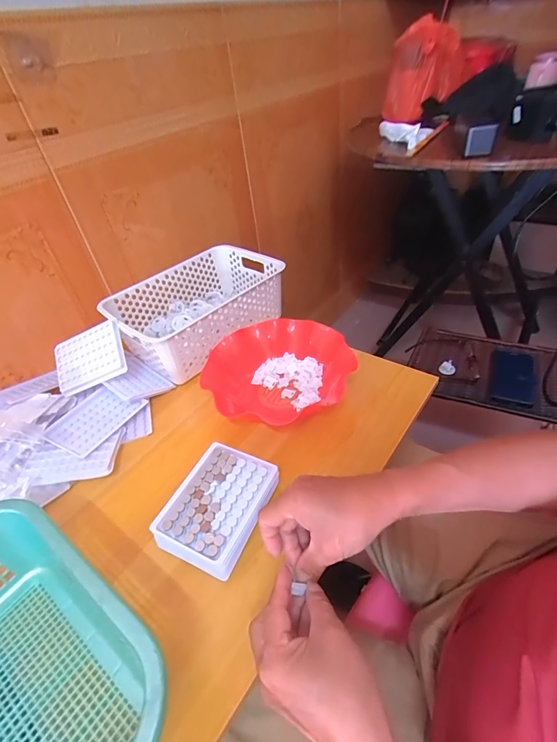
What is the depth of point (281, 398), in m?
0.559
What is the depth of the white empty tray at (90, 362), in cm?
60.4
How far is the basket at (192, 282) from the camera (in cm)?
71.0
